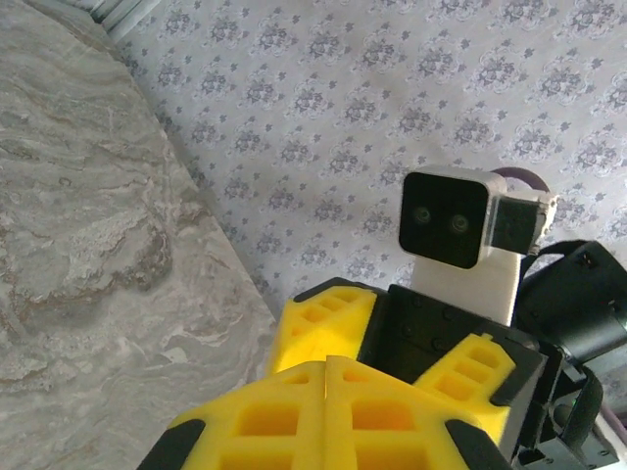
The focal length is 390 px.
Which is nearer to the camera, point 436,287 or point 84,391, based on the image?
point 436,287

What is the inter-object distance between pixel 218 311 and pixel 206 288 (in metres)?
0.038

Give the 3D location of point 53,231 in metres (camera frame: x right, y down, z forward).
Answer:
(-0.271, -0.004, 0.389)

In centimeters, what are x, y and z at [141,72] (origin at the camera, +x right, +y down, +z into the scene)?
(-32.1, -29.6, 69.2)

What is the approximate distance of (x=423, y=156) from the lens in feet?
1.993

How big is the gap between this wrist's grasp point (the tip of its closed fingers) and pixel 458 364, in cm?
6.2

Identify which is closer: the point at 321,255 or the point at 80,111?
the point at 80,111

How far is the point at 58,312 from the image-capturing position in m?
0.357

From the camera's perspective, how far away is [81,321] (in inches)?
14.68

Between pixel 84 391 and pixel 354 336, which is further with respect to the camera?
pixel 84 391

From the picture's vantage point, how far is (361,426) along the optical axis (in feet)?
0.232

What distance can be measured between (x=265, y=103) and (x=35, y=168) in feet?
1.172

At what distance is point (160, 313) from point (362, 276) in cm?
34.8

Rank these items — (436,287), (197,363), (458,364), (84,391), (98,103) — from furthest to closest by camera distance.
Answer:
(98,103) > (197,363) > (84,391) > (436,287) > (458,364)

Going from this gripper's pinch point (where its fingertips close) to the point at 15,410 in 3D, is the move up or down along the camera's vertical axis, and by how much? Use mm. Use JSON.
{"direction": "down", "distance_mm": 101}

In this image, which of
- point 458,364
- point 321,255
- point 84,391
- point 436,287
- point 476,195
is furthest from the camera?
point 321,255

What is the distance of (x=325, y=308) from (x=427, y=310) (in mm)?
51

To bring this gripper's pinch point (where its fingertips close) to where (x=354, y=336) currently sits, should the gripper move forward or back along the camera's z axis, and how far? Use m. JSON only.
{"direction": "forward", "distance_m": 0.078}

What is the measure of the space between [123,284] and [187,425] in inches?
16.68

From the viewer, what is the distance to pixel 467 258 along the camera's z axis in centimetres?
16.7

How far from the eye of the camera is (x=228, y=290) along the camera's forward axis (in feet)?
1.956

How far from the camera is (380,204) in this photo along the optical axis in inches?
25.26

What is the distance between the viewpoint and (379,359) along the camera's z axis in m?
0.192

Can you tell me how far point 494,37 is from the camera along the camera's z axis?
0.545 metres

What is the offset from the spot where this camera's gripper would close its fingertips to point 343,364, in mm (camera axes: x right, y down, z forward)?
(4, -7, -9)

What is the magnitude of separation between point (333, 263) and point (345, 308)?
522 millimetres

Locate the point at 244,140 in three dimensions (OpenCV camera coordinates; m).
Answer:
(-0.130, -0.167, 0.675)
